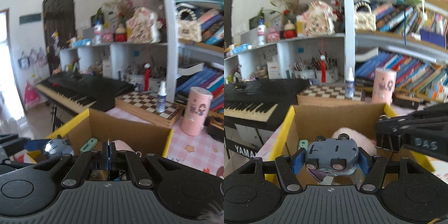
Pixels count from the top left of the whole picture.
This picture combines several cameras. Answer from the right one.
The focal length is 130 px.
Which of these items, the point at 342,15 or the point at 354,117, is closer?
the point at 354,117

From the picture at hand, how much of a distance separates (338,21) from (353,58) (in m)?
0.202

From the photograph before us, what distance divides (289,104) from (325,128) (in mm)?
243

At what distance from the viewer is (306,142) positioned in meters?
0.320

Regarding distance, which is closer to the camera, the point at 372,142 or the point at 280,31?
the point at 372,142

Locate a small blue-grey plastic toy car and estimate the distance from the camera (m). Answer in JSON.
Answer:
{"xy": [331, 155], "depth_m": 0.116}

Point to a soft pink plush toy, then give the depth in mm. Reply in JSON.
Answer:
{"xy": [358, 138], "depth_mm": 262}

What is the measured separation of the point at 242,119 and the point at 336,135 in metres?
0.433

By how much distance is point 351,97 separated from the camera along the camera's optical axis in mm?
491

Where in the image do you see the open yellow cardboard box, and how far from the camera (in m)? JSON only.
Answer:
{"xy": [283, 132], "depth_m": 0.209}

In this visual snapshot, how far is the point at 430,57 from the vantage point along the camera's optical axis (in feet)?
1.853

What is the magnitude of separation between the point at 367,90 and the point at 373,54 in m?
0.177

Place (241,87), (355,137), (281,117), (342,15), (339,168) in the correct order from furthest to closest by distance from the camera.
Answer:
1. (241,87)
2. (342,15)
3. (281,117)
4. (355,137)
5. (339,168)

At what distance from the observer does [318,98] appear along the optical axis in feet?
1.644

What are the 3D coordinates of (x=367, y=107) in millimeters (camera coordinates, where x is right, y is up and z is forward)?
(74, 10, 298)

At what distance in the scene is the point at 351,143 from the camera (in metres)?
0.129

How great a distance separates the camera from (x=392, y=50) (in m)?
0.513

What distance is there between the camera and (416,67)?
1.806 ft

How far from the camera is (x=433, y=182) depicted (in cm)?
5.0

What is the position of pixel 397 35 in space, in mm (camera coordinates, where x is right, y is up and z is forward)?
(272, 342, 447)
